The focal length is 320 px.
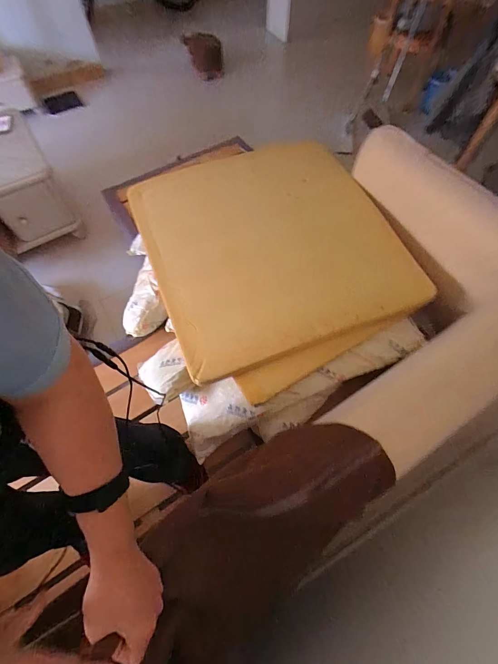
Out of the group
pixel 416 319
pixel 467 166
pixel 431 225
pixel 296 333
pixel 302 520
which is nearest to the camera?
pixel 302 520

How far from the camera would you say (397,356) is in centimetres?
117.2

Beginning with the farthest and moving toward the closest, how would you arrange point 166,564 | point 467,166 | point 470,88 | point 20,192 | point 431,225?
point 467,166, point 470,88, point 20,192, point 431,225, point 166,564

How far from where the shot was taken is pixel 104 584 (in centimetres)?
34.8

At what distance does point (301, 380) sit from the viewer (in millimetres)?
1058

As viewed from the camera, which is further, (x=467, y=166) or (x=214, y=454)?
(x=467, y=166)

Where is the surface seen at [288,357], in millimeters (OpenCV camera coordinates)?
(126, 80, 1026)

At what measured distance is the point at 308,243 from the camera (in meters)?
1.285

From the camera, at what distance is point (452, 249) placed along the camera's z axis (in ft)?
4.467

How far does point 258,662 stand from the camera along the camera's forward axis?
0.638 metres

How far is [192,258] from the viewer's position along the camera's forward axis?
4.371ft

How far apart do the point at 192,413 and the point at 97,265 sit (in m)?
1.348

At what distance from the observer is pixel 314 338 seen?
1036mm

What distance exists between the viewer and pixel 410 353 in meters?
1.151

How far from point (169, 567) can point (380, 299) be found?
996 millimetres

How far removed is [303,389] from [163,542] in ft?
2.187

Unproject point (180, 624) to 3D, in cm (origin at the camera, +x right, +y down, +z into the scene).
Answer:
(-10.0, 42.5, 46.9)

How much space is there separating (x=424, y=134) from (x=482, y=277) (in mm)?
1345

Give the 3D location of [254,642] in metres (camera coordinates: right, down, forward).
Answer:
(0.012, 0.632, 0.658)

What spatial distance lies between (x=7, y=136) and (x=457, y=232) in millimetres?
2064

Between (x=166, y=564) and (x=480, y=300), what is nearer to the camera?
(x=166, y=564)

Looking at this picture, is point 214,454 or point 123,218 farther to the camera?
point 123,218

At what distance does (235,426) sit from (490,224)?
4.035ft
